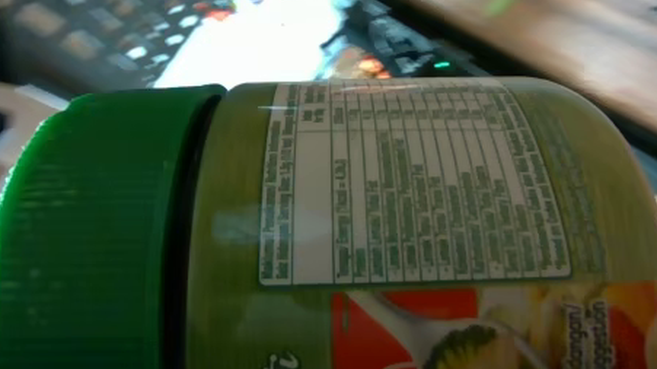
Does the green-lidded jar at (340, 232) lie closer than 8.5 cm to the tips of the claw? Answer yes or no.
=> Yes
